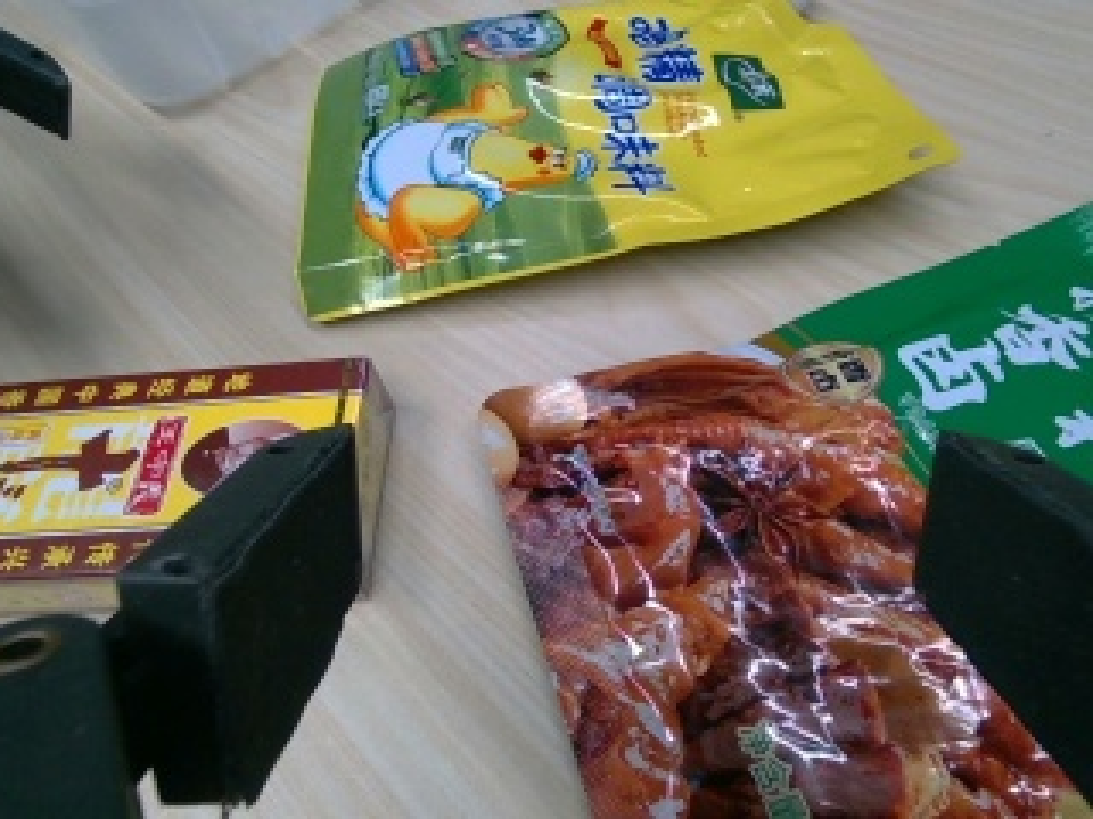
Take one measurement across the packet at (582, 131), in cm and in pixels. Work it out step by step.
Actual span ≈ 20.0 cm
Edge pixels: (307, 190), (875, 69)
Span in the image = √((875 − 307)² + (190 − 69)²) = 581 px
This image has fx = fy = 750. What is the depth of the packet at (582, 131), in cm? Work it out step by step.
Depth = focal length × actual span ÷ span in the image = 750 × 20.0 ÷ 581 = 25.8 cm
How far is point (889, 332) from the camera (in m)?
0.200
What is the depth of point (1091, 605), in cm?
7.0
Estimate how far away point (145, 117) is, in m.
0.315
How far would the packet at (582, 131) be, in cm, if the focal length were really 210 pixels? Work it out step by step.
Depth = focal length × actual span ÷ span in the image = 210 × 20.0 ÷ 581 = 7.2 cm
